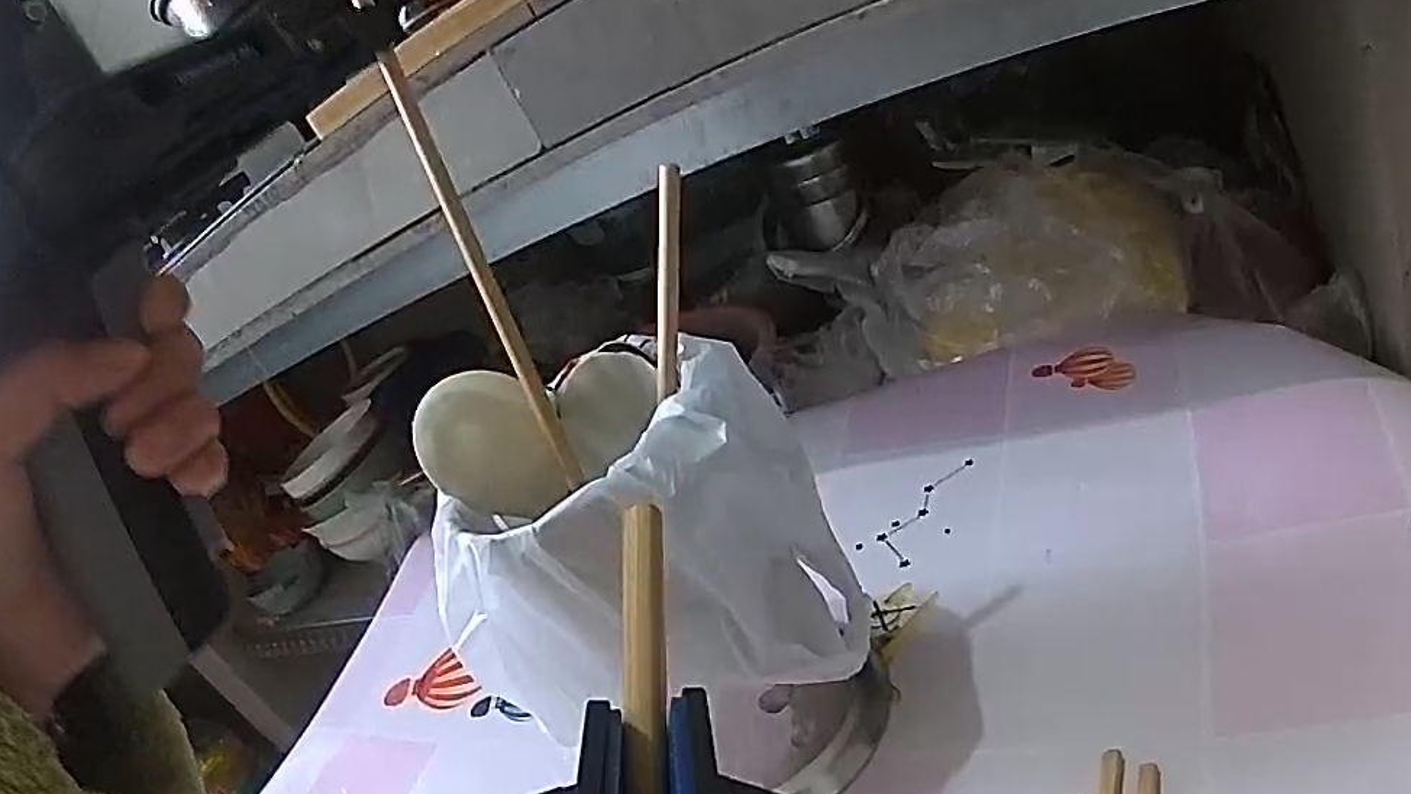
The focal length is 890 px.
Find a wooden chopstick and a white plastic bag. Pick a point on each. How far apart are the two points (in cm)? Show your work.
Wooden chopstick: pixel (643, 529), depth ~ 15.1 cm
White plastic bag: pixel (756, 568), depth ~ 28.5 cm
Offset across the image ~ 4.0 cm
Depth offset = 28.5 - 15.1 = 13.4 cm
Distance = sqrt(offset across the image**2 + depth offset**2) = sqrt(4.0**2 + 13.4**2) = 14.0 cm
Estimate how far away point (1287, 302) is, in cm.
46.1
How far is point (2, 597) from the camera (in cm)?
19.3
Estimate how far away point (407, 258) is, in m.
0.521
